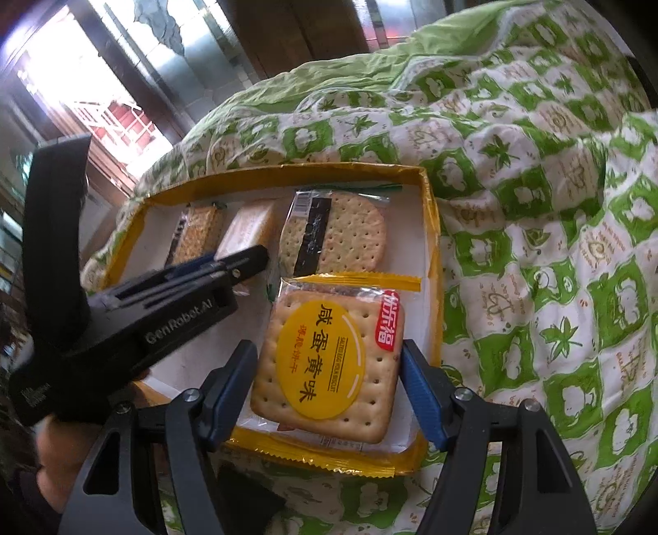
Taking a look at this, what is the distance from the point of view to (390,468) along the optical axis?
8.8cm

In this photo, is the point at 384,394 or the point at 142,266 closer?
the point at 384,394

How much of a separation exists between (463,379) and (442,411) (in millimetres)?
72

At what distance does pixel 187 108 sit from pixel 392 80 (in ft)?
3.53

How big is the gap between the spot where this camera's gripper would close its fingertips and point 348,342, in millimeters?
26

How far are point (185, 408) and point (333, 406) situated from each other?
0.06 metres

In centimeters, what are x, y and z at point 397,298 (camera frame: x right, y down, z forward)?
(3.2, 1.0, 11.1)

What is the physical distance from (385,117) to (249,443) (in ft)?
0.83

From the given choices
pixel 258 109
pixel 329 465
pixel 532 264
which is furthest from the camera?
pixel 258 109

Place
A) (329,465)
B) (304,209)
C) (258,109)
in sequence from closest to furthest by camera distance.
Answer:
(329,465)
(304,209)
(258,109)

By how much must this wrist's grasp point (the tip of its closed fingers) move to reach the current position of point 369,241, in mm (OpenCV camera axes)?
(26, -59, 27)

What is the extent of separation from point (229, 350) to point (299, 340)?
91 millimetres

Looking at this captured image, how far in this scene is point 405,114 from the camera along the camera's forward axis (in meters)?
0.18

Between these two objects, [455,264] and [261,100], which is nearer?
[455,264]

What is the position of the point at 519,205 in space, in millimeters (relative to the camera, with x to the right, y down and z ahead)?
(133, -49, 132)

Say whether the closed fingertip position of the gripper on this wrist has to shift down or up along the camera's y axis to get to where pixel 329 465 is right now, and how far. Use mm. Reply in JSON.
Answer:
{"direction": "down", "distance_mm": 53}

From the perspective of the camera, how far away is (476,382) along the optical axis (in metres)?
0.12

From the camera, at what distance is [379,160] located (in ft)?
0.57

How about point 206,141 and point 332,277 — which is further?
point 206,141

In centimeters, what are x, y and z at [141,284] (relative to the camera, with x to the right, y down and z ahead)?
(-12.3, 0.5, 13.5)

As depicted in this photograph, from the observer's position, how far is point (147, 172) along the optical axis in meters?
0.30

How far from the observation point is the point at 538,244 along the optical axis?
12.5 centimetres

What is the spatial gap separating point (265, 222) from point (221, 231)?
54mm

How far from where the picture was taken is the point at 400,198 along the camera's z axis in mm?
164

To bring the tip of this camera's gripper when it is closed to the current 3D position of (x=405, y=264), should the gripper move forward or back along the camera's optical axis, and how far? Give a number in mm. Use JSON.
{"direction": "forward", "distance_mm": 26}

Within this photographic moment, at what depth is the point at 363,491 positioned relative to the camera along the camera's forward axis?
0.11 meters

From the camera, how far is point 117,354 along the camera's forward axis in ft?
0.20
